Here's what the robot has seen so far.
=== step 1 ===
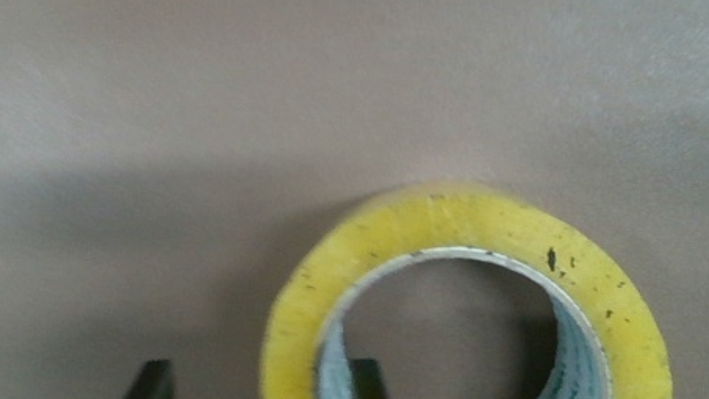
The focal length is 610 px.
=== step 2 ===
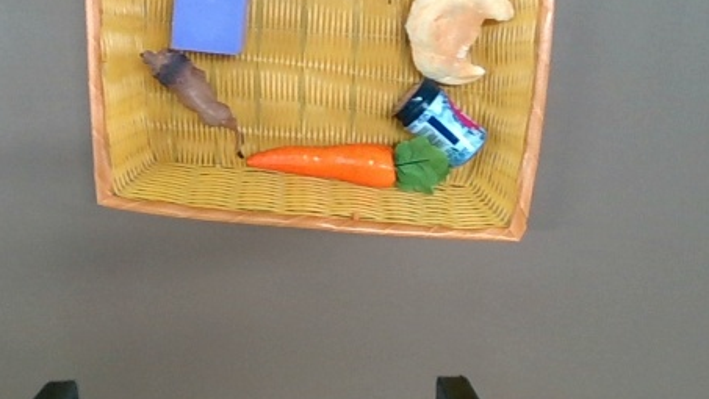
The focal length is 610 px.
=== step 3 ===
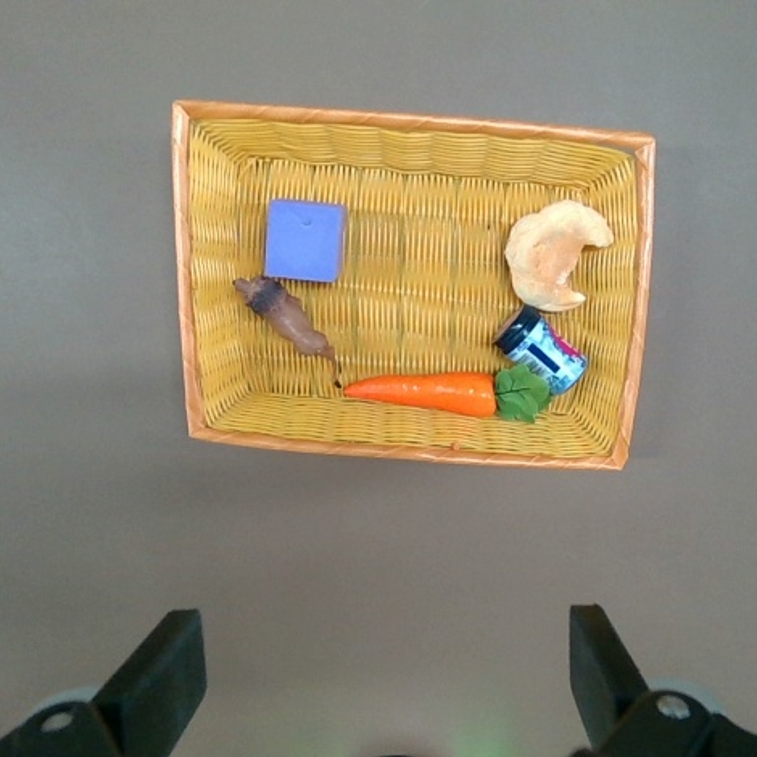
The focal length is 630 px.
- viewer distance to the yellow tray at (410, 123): 49.6 centimetres.
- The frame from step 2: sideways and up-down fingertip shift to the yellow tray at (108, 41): Left: 15.4 centimetres / up: 12.6 centimetres.
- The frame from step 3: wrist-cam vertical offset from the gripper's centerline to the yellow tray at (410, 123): Up: 23.2 centimetres.
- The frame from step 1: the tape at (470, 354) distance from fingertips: 7.8 centimetres.
